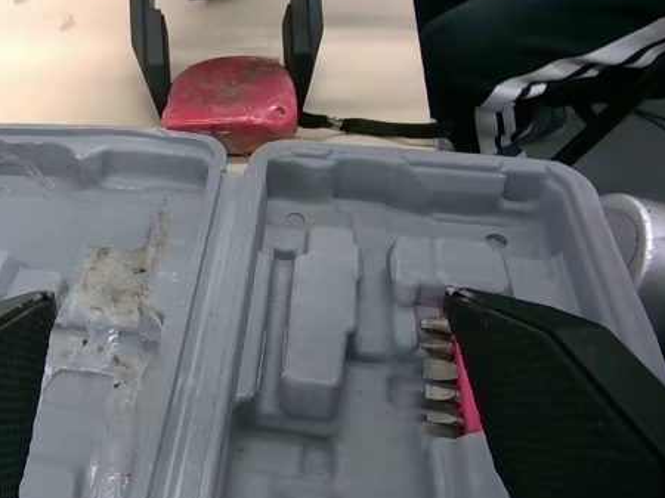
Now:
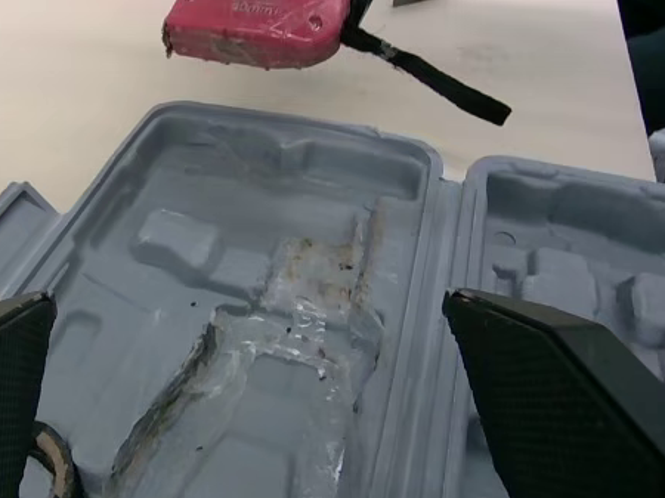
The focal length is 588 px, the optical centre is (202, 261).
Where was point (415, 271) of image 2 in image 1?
[195, 267]
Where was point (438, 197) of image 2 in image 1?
[219, 190]
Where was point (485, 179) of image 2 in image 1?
[265, 166]
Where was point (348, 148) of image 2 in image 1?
[140, 151]
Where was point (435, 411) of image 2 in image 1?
[204, 403]
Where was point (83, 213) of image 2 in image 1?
out of view
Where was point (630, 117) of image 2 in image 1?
[419, 83]
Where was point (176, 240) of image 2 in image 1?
out of view
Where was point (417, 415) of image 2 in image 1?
[188, 410]
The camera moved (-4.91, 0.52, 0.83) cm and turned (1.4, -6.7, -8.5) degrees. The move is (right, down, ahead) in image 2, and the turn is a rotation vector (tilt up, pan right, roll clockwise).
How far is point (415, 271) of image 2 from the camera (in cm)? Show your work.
In image 1: (195, 267)
Lens distortion: small
Without the rotation = (195, 267) rotated by (-1.4, 6.7, 8.5) degrees = (262, 285)
Disparity in x = 262 - 415 = -153 px
Pixels from centre = 262 - 202 = 60 px
Depth = (focal length * move right - pixels from centre * move ahead) / disparity = (588 * (-4.91) - 60 * 0.83) / (-153) = (-2887.08 - 49.8) / (-153) = -2936.88 / (-153) = 19.2 cm
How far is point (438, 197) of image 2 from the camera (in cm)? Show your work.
In image 1: (219, 190)
Lens distortion: small
Without the rotation = (219, 190) rotated by (-1.4, 6.7, 8.5) degrees = (297, 212)
Disparity in x = 297 - 438 = -141 px
Pixels from centre = 297 - 202 = 95 px
Depth = (focal length * move right - pixels from centre * move ahead) / disparity = (588 * (-4.91) - 95 * 0.83) / (-141) = (-2887.08 - 78.85) / (-141) = -2965.93 / (-141) = 21.0 cm
